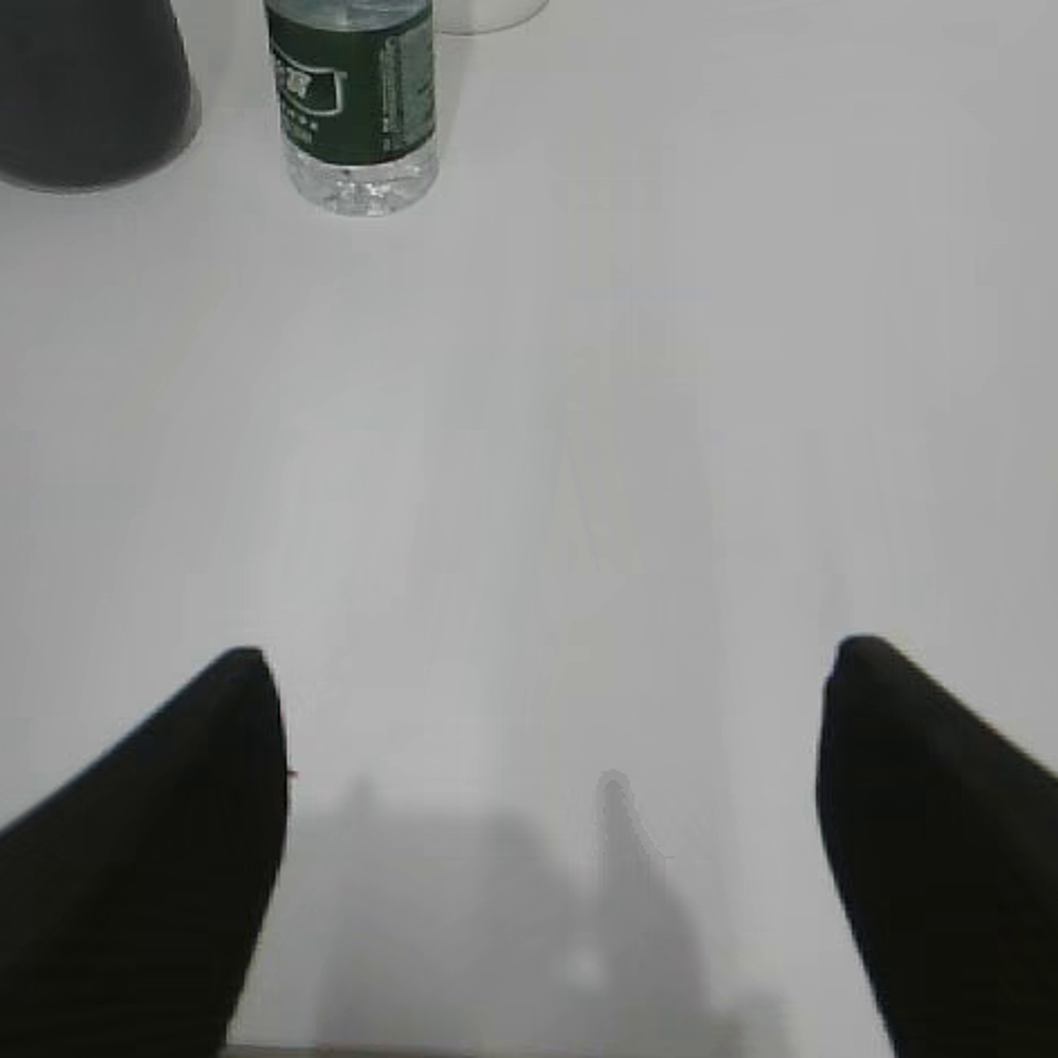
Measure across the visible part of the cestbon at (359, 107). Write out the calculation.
Actual size ≈ 5.3 cm
Endpoints: (281, 109), (435, 106)
Size in pixels = sqrt((435 - 281)^2 + (109 - 106)^2) = 154 px
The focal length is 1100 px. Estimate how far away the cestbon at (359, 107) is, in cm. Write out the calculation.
Distance = focal length * actual size / size in pixels = 1100 * 5.3 / 154 = 37.9 cm
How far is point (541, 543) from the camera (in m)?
0.332
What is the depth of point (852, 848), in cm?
11.2
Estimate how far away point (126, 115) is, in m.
0.393
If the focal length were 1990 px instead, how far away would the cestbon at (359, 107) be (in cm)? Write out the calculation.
Distance = focal length * actual size / size in pixels = 1990 * 5.3 / 154 = 68.5 cm
